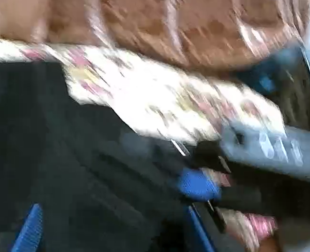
Question: Who's farther from the camera here, the surface at [274, 66] or the surface at [146, 47]? Return JSON.
Answer: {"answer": "surface at [274, 66]"}

Question: Give me the range from the camera to the surface at [271, 140]. Give it in centimeters. Return JSON.
Answer: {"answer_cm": 14.6}

Question: Which is farther away in this picture, the surface at [157, 57] or the surface at [159, 83]? Return JSON.
Answer: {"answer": "surface at [157, 57]"}

Question: Identify whichever of the surface at [258, 12] and the surface at [45, 44] lies farther from the camera. Return JSON.
Answer: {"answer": "surface at [258, 12]"}

Question: what is distance between the surface at [258, 12] and the surface at [274, 66]
Give it in centimeters. Return JSON.
Answer: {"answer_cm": 23.6}

